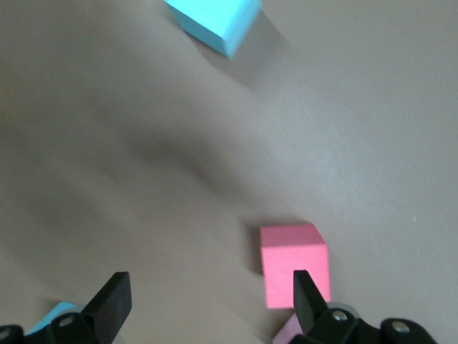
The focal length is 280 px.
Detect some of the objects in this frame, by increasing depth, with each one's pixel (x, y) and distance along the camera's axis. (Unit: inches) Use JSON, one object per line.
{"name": "blue cube", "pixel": [222, 25], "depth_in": 8.9}
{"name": "pink cube", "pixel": [285, 249], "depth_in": 9.7}

